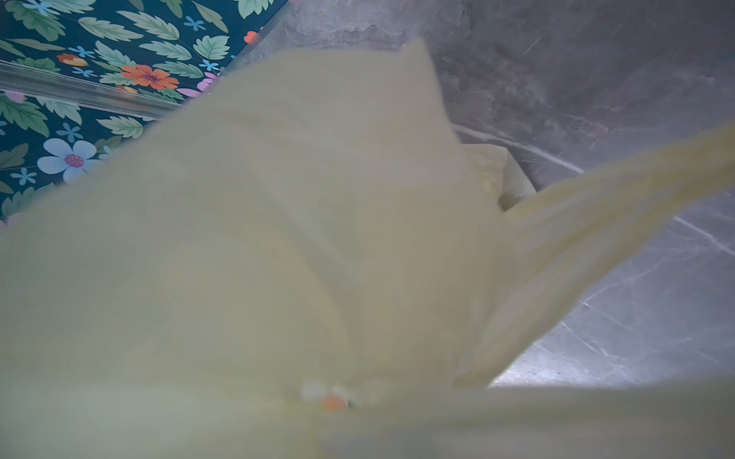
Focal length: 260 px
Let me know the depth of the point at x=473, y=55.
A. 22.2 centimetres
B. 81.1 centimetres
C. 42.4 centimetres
A
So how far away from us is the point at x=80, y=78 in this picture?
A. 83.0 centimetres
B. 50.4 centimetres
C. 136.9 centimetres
B
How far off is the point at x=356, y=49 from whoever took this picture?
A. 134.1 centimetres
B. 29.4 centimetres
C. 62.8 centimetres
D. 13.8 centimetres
B
